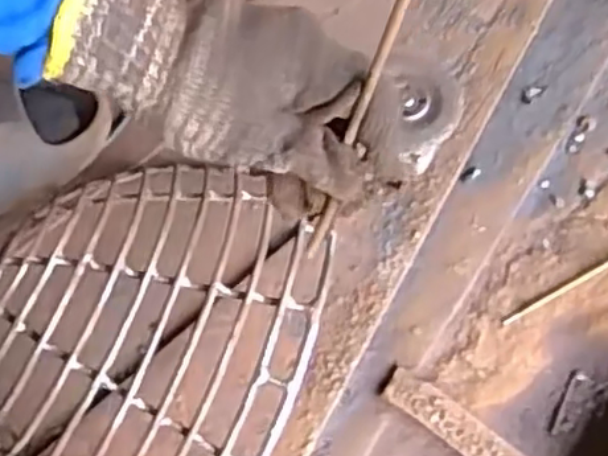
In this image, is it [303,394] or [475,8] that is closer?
[303,394]

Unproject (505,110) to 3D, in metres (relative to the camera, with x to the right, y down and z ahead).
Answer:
(0.161, -0.094, 0.648)

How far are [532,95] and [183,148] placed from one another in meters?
0.368

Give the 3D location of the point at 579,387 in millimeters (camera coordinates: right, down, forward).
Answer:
(200, 116, 587)

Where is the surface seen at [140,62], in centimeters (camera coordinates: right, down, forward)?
(-7.2, -7.3, 36.2)

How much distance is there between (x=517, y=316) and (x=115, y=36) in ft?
1.209

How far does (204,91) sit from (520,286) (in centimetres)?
33.2

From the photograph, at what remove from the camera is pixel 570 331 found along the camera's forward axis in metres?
0.594

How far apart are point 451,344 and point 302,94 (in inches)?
10.88

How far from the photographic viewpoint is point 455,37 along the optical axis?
0.649 metres

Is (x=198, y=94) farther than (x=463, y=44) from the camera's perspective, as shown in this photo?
No

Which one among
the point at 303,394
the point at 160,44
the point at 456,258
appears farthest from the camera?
the point at 456,258

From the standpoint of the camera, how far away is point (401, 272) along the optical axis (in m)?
0.581

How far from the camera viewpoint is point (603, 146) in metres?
0.644

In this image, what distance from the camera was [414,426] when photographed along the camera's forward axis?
575mm

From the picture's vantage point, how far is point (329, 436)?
0.559 metres

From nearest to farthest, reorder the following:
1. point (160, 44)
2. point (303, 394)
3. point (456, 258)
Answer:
point (160, 44) < point (303, 394) < point (456, 258)

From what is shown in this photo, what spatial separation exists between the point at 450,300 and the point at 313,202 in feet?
0.655

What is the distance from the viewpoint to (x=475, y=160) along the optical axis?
634 mm

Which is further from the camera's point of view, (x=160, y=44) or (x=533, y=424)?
(x=533, y=424)

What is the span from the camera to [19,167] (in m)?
0.561

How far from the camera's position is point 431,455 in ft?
1.880

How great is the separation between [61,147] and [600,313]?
405mm
